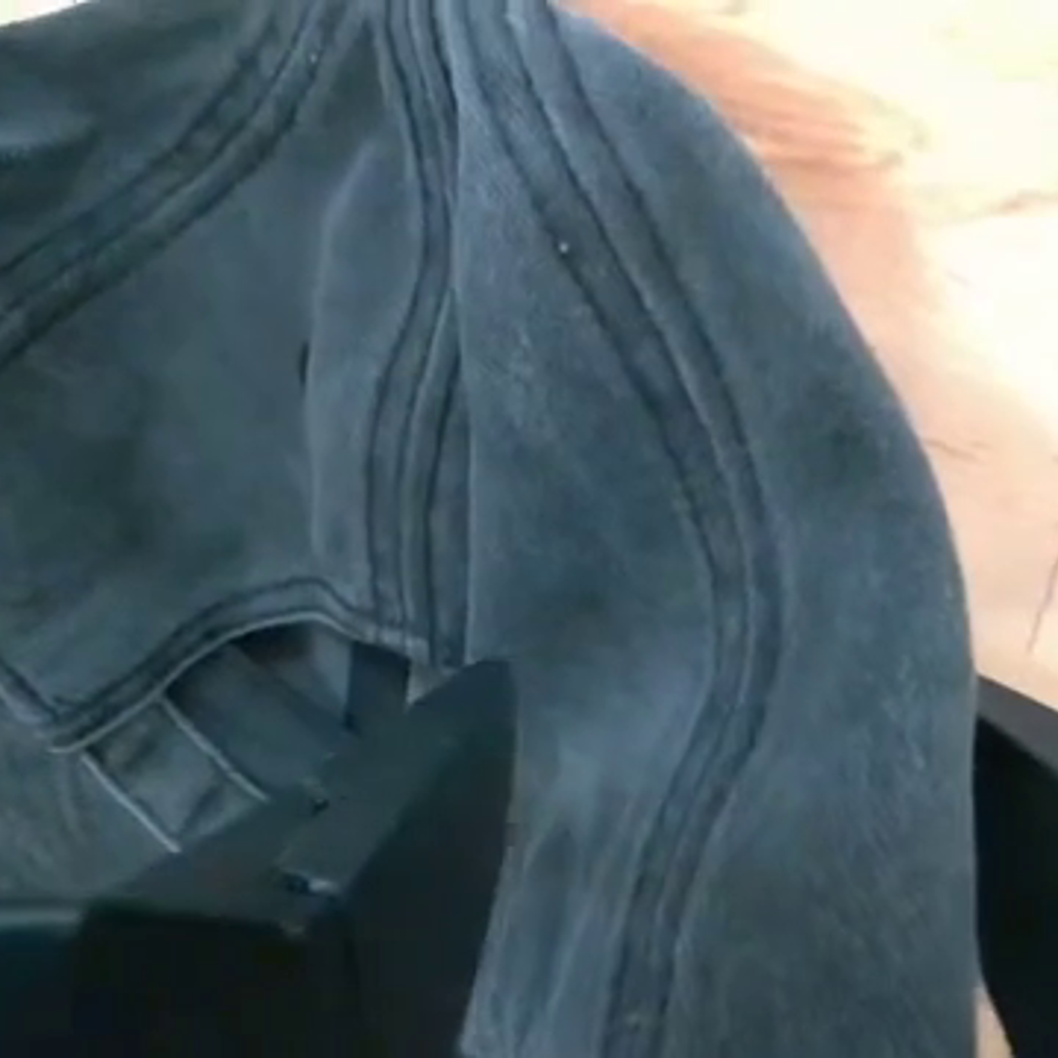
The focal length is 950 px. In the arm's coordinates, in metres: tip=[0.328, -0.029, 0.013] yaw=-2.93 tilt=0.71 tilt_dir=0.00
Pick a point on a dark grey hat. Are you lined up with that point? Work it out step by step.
Dark grey hat: pixel (736, 677)
Where the gripper would land if it went straight down: (728, 692)
Offset right in the picture ~ 0.000 m
Offset up in the picture ~ 0.002 m
Picture right, in the arm's axes = (cos(yaw), sin(yaw)) = (cos(-2.93), sin(-2.93)) = (-0.978, -0.210)
Picture up, in the arm's axes = (-sin(yaw), cos(yaw)) = (0.210, -0.978)
Move = offset right * picture right + offset up * picture up = 0.000 * (-0.978, -0.210) + 0.002 * (0.210, -0.978) = (0.000, -0.002) m
Goal = tip + move = (0.328, -0.029) + (0.000, -0.002) = (0.328, -0.031) m
Length of the move = sqrt(0.000**2 + (-0.002)**2) = 0.002 m
Lined up (within 0.02 m)? 0.002 < 0.02, so yes
